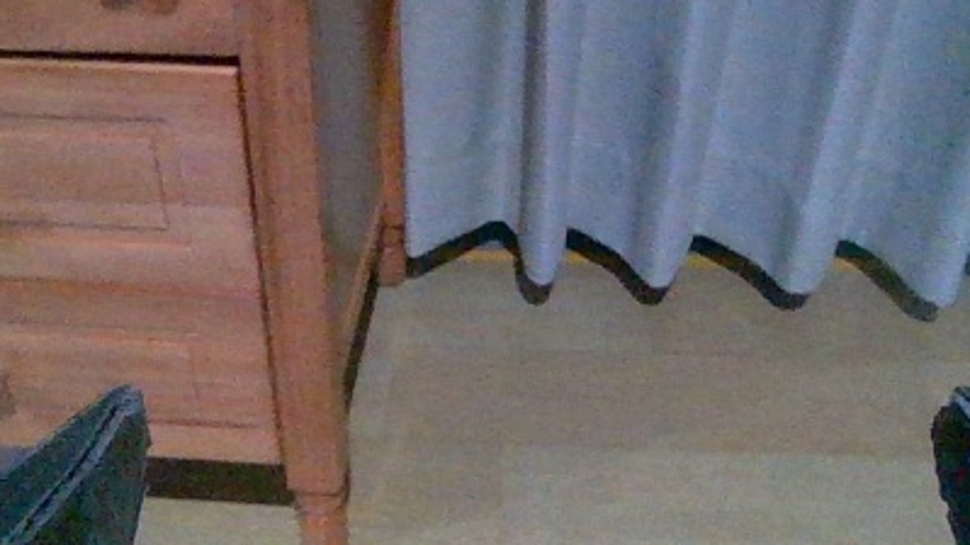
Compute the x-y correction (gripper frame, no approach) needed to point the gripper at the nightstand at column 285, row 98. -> left by 9.7 cm and down by 13.4 cm
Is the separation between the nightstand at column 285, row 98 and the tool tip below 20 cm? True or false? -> false
